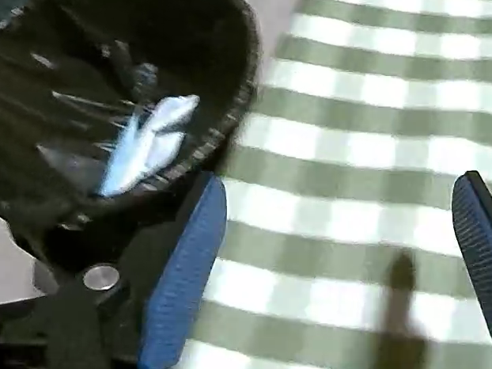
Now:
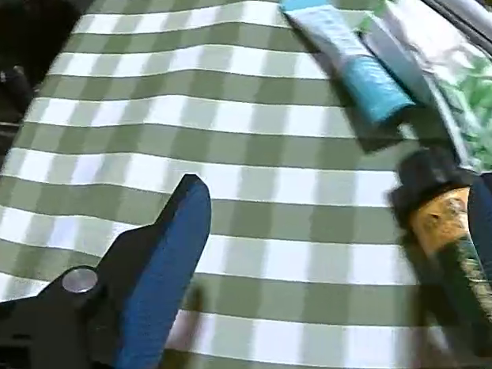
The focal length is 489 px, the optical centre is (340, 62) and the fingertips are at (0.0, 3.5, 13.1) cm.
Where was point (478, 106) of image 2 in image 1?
out of view
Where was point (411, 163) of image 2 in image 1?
out of view
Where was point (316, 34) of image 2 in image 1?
out of view
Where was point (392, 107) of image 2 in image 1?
out of view
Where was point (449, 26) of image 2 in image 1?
out of view
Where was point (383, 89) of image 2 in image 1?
out of view
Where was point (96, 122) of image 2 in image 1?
[353, 159]
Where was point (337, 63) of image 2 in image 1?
out of view
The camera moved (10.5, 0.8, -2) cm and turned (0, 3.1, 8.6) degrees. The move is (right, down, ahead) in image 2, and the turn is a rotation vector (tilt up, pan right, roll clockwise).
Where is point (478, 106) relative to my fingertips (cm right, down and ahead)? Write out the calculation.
In image 1: out of view, so can't triangulate
Estimated depth: about 16.4 cm
Right of the camera: about 4.8 cm
Down from the camera: about 1.5 cm
Offset = (right, down, depth) - fingertips = (4.8, 1.5, 16.4) - (0.0, 3.5, 13.1) = (4.8, -2.0, 3.3) cm
Between the fingers? no
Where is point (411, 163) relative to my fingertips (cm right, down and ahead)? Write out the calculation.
In image 1: out of view, so can't triangulate
Estimated depth: about 15.6 cm
Right of the camera = (x - centre x) * depth / focal length = (411 - 340) * 15.6 / 489 = 2.3 cm
Down from the camera = (y - centre y) * depth / focal length = (163 - 62) * 15.6 / 489 = 3.2 cm
Offset = (right, down, depth) - fingertips = (2.3, 3.2, 15.6) - (0.0, 3.5, 13.1) = (2.3, -0.3, 2.5) cm
Between the fingers? no
